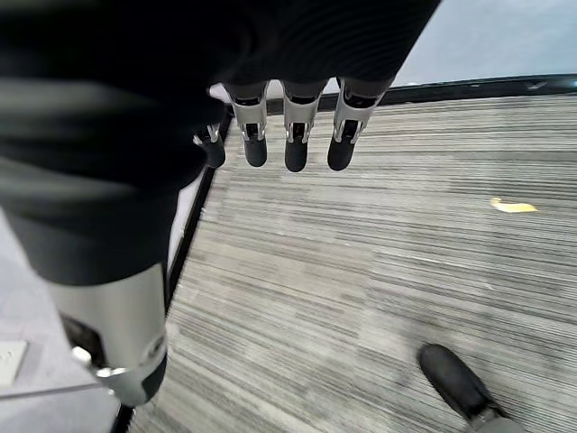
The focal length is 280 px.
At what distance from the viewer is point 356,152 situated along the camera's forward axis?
0.69 metres

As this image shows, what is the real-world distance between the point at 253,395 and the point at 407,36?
69.6 cm

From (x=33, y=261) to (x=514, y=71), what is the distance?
843mm

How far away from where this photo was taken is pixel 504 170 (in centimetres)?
53.2

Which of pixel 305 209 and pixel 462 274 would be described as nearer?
pixel 462 274

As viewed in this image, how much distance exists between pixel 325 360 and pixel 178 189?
589mm

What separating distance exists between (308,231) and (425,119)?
358mm

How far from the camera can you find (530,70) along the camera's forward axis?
577 mm

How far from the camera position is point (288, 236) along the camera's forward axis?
27.80 inches

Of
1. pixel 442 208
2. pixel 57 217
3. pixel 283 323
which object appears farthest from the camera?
pixel 283 323

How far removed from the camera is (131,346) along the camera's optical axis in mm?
81

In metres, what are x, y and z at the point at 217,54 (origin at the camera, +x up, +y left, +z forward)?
(0.037, 0.012, 0.060)

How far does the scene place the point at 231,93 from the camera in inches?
5.31

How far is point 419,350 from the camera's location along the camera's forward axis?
1.671 ft

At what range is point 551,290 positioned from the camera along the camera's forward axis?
17.84 inches

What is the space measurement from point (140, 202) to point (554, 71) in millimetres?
842

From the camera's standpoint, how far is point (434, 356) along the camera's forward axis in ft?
1.60

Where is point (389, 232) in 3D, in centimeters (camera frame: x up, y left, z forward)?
(-0.4, -24.3, 59.3)

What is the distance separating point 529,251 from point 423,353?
25.1cm

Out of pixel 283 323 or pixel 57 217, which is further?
pixel 283 323

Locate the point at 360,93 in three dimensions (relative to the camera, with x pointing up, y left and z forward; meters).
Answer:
(0.050, -0.032, 0.104)

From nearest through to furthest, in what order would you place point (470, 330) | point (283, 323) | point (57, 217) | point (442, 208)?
point (57, 217) < point (470, 330) < point (442, 208) < point (283, 323)

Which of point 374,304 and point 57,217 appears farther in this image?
point 374,304
